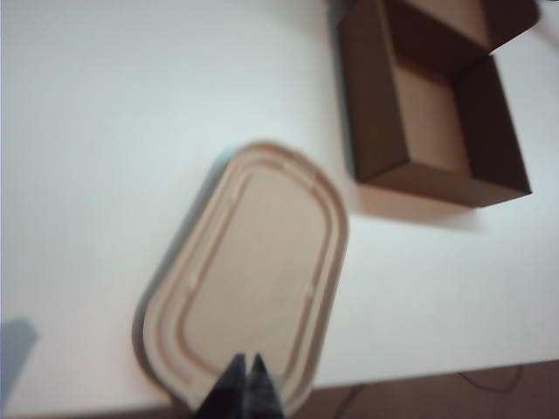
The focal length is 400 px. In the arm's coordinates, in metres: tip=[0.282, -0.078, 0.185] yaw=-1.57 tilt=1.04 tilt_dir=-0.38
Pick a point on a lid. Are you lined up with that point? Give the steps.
Lid: pixel (253, 280)
Going straight down, the gripper lands at: (109, 376)
Gap right in the picture: about 0.081 m
Gap up in the picture: about 0.064 m
Picture right, in the arm's axes = (cos(yaw), sin(yaw)) = (cos(-1.57), sin(-1.57)) = (0.001, -1.000)
Picture up, in the arm's axes = (-sin(yaw), cos(yaw)) = (1.000, 0.001)
Move = gap right * picture right + gap up * picture up = 0.081 * (0.001, -1.000) + 0.064 * (1.000, 0.001) = (0.064, -0.081) m
Goal = tip + move = (0.282, -0.078) + (0.064, -0.081) = (0.346, -0.159) m
Distance to move = sqrt(0.064^2 + (-0.081)^2) = 0.103 m
Lined up (within 0.02 m)? 0.103 >= 0.02, so no
